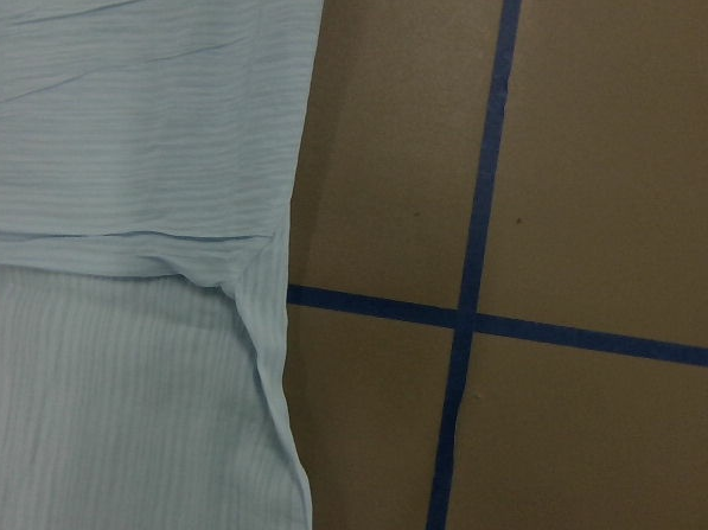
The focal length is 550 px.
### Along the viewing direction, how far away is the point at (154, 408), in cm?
Around 27.1 centimeters.

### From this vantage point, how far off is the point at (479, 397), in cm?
The depth is 28.2 centimeters.

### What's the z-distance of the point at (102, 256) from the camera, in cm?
I'd say 27.2 centimeters.

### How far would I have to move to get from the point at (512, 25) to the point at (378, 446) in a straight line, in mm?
The distance is about 237 millimeters.

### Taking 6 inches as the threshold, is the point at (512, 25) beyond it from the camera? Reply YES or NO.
YES

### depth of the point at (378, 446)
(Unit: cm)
Approximately 27.6 centimeters.

